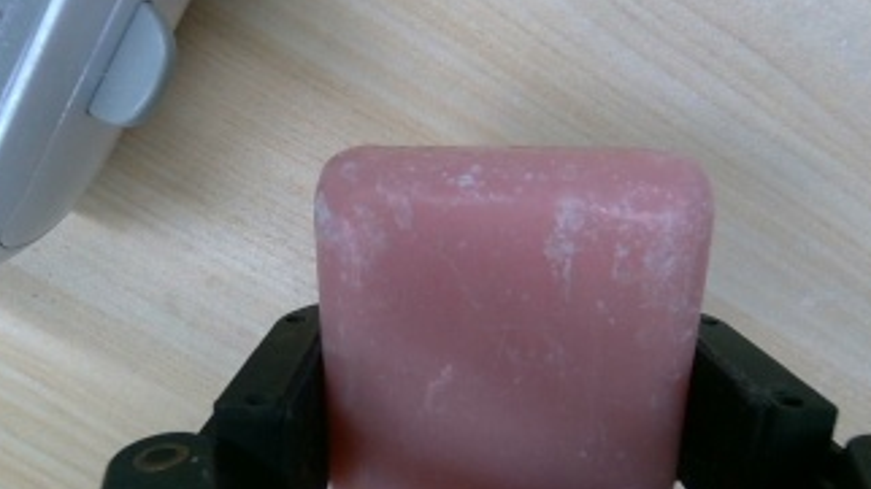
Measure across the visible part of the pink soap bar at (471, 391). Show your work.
Actual span ≈ 4.8 cm
Endpoints: (328, 391), (685, 391)
Span in the image = 685 - 328 = 357 px
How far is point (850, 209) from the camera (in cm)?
13.3
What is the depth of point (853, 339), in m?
0.141
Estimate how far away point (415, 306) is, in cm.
7.4
